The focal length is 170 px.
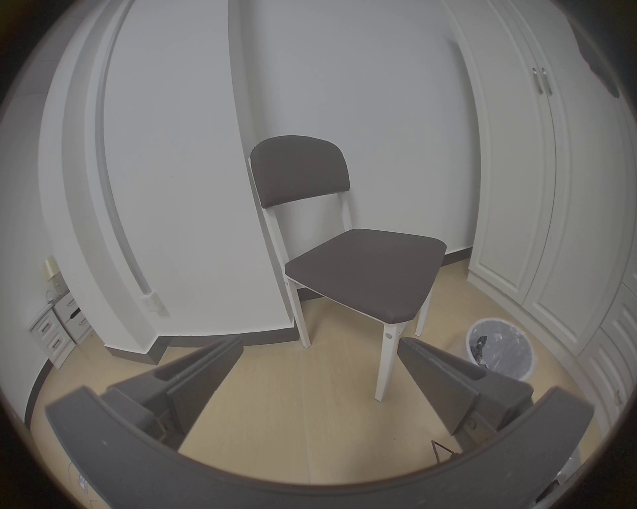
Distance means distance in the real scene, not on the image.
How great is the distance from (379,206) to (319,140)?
46.3cm

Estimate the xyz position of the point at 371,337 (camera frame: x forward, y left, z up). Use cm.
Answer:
(69.6, -23.2, -36.4)

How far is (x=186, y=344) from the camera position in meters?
0.723

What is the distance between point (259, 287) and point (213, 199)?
1.141 feet

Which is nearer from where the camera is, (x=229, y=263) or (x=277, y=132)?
(x=229, y=263)

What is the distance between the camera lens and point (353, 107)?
62.6cm

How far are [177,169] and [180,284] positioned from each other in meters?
0.449

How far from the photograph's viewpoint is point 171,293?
59.6cm

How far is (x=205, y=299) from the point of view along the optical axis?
621 mm

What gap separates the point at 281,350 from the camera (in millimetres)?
703

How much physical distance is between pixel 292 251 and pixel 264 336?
0.438 metres

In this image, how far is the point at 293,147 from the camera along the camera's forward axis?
1.508 feet

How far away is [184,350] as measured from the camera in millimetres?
712

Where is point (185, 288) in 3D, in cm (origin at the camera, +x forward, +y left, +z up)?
(59.1, 55.4, -13.6)

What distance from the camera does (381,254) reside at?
0.452 meters

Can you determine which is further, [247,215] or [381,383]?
[247,215]

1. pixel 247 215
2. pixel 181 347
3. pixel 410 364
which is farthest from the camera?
pixel 181 347

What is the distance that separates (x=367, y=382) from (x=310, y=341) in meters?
0.312

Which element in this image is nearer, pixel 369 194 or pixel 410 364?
pixel 410 364

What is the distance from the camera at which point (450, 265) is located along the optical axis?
1052mm

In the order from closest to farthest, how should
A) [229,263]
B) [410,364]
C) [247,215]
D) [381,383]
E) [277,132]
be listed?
1. [410,364]
2. [381,383]
3. [247,215]
4. [229,263]
5. [277,132]

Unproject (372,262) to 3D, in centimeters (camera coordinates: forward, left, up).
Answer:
(41.9, -13.4, -1.9)

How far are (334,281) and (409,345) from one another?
29.4 cm
